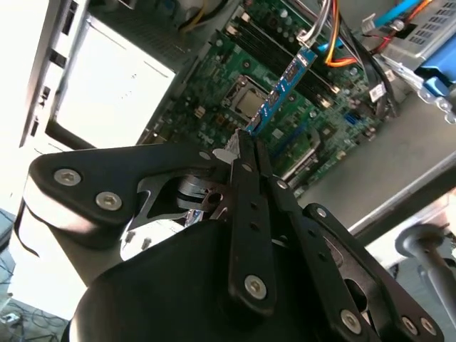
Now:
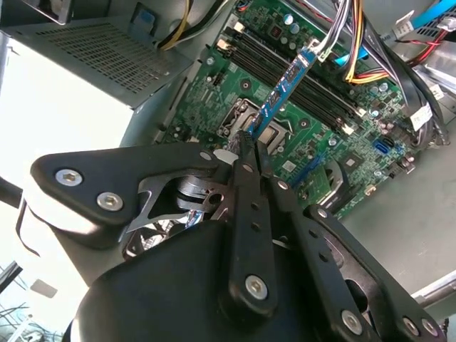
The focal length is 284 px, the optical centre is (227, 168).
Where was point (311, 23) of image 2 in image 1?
[300, 16]
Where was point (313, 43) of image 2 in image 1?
[302, 33]
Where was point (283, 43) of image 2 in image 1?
[278, 32]
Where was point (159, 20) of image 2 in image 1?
[178, 6]
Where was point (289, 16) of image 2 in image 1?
[284, 11]
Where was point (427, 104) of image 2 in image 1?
[382, 83]
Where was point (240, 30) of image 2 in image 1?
[246, 19]
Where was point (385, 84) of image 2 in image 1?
[354, 69]
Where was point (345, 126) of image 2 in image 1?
[323, 100]
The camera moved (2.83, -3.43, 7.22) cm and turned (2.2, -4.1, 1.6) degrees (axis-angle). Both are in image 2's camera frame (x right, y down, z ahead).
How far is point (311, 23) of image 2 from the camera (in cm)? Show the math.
Match in image 1: (300, 16)
Lens distortion: small
Corrected for the turn = (300, 16) rotated by (-2.2, 4.1, -1.6) degrees = (316, 25)
Disparity in x = 316 - 311 = 5 px, too small to triangulate
Estimated depth: about 25.6 cm
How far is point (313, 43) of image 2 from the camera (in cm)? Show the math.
Match in image 1: (302, 33)
Lens distortion: small
Corrected for the turn = (302, 33) rotated by (-2.2, 4.1, -1.6) degrees = (319, 41)
Disparity in x = 319 - 313 = 6 px, too small to triangulate
Estimated depth: about 24.6 cm
